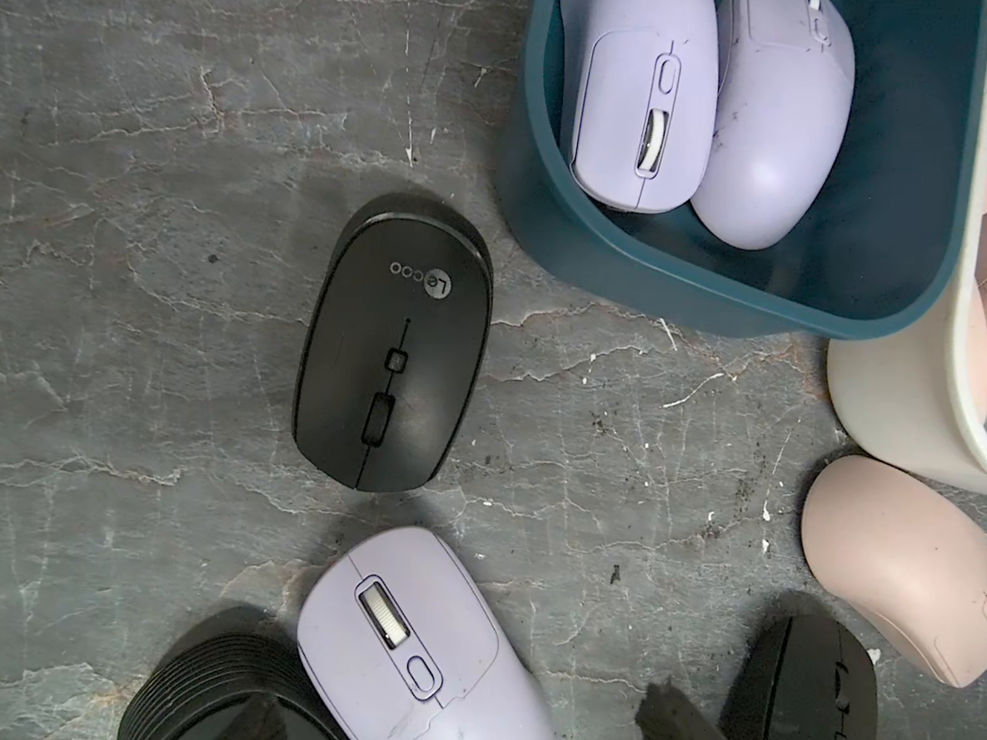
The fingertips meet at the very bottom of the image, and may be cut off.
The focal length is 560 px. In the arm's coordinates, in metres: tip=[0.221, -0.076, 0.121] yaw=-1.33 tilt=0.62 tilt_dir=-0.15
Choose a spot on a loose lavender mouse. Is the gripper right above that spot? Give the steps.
Loose lavender mouse: pixel (422, 684)
Going straight down, the gripper lands at: (395, 616)
Error right in the picture ≈ 0.009 m
Error up in the picture ≈ -0.019 m
Picture right, in the arm's axes = (cos(yaw), sin(yaw)) = (cos(-1.33), sin(-1.33)) = (0.238, -0.971)
Picture up, in the arm's axes = (-sin(yaw), cos(yaw)) = (0.971, 0.238)
Move = error right · picture right + error up · picture up = 0.009 · (0.238, -0.971) + (-0.019) · (0.971, 0.238) = (-0.016, -0.013) m
Target = tip + move = (0.221, -0.076) + (-0.016, -0.013) = (0.205, -0.089) m
Length of the move = √((-0.016)² + (-0.013)²) = 0.021 m
Lined up (within 0.02 m)? 0.021 ≥ 0.02, so no
